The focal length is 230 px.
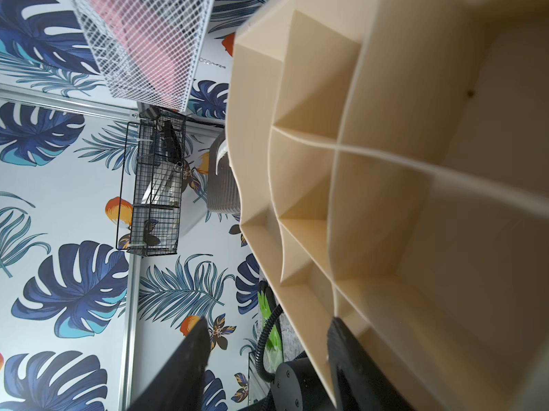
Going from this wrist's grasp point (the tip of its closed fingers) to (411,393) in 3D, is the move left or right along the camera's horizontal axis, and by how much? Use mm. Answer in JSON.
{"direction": "right", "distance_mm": 60}

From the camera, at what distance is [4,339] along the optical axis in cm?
55.2

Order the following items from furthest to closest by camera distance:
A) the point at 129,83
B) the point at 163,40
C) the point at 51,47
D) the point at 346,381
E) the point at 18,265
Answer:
the point at 18,265 → the point at 51,47 → the point at 129,83 → the point at 163,40 → the point at 346,381

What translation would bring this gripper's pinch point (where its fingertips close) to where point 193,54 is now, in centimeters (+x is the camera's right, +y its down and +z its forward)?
(-9.0, -20.6, 15.7)

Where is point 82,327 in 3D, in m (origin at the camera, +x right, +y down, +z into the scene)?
(-0.518, 0.308, 0.619)

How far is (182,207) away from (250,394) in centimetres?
64.0

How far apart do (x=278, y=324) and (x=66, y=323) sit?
56.2 centimetres

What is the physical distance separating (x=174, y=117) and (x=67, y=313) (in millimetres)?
566

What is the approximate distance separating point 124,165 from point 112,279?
30.8cm

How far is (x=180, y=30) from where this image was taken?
0.732 feet

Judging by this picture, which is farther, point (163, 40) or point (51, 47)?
point (51, 47)

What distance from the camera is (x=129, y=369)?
2.141ft

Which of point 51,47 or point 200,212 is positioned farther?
point 200,212

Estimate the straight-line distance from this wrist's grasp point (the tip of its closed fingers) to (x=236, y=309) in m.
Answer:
0.790

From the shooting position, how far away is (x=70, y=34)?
391 mm

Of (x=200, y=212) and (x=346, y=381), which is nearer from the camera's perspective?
(x=346, y=381)

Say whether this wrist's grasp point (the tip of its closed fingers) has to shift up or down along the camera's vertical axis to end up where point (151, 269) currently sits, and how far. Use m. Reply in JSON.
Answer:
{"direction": "down", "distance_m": 0.133}

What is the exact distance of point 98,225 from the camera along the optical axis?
64.3cm

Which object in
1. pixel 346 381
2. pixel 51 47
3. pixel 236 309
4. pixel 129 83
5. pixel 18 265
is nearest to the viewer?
pixel 346 381

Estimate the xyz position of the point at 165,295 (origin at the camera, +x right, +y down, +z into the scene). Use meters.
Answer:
(-0.341, 0.262, 0.717)

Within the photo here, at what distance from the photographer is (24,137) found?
58.1cm

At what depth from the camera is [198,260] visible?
30.21 inches

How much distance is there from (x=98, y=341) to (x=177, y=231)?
0.364m

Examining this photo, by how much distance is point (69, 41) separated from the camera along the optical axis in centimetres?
40.7

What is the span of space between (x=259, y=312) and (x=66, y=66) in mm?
820

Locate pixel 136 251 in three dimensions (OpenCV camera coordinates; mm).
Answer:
(-389, 119, 643)

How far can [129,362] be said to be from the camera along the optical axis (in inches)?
25.71
